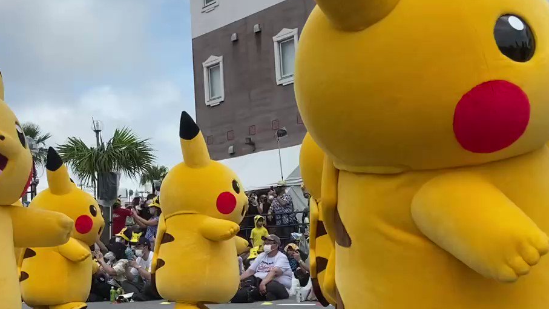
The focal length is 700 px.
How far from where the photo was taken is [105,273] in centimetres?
1356

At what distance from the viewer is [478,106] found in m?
2.58

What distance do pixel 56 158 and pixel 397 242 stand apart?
23.9 ft

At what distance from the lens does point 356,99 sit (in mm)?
2641

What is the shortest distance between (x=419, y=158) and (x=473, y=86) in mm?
328

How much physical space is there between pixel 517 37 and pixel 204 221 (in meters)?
5.71

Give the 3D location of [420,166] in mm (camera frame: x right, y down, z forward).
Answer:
(564, 46, 2709)

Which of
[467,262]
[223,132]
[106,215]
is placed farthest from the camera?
[223,132]

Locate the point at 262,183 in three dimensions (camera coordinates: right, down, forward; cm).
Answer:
(-31, 79, 1878)

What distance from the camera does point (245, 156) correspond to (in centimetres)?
2071

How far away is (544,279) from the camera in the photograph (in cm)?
269

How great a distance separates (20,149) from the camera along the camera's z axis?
14.5ft

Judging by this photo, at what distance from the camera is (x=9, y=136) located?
4316 millimetres

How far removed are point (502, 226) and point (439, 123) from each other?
44 cm

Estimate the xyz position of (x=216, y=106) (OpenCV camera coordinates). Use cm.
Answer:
(-194, -159, 2329)

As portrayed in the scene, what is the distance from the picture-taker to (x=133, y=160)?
2432cm

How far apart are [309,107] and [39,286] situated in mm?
7450

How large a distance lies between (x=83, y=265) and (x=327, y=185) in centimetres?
710

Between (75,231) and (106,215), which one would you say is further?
(106,215)

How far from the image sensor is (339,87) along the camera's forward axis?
105 inches

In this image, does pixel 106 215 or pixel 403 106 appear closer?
pixel 403 106

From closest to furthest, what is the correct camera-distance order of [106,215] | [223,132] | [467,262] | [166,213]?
[467,262]
[166,213]
[106,215]
[223,132]

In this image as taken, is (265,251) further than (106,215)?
No
